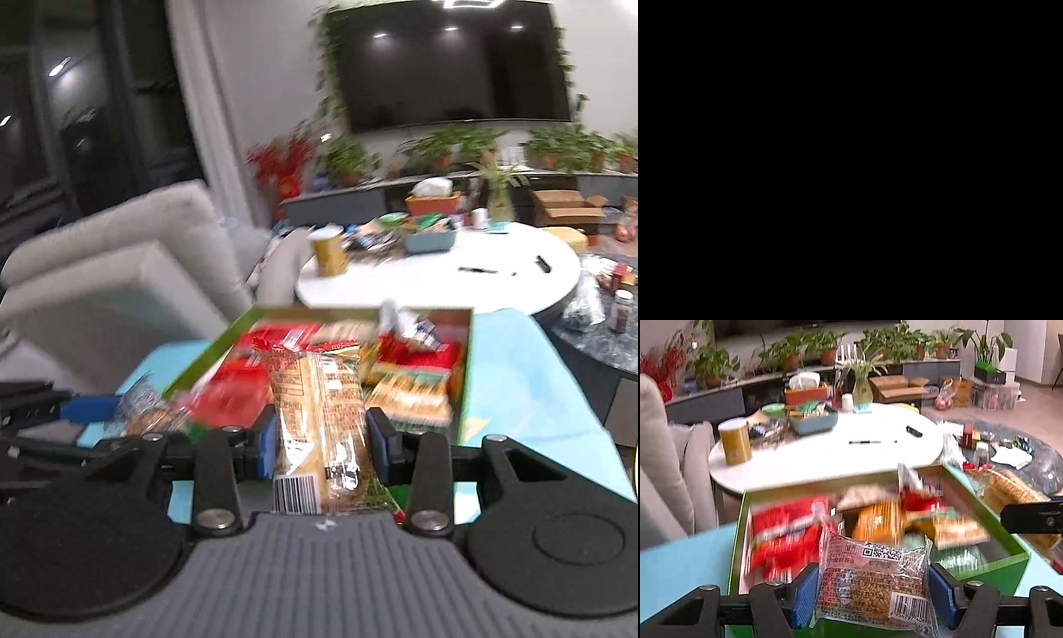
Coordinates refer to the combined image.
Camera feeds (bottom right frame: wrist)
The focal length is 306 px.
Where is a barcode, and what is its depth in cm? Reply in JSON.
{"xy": [910, 609], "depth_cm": 13.3}
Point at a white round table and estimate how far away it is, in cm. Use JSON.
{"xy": [823, 458], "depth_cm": 82.3}
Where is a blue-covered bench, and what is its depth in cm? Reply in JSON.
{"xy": [669, 572], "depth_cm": 33.0}
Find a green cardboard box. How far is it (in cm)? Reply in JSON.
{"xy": [1006, 564], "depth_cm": 25.2}
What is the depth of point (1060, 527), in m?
0.174
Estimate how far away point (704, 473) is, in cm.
71.2
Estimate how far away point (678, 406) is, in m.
1.796
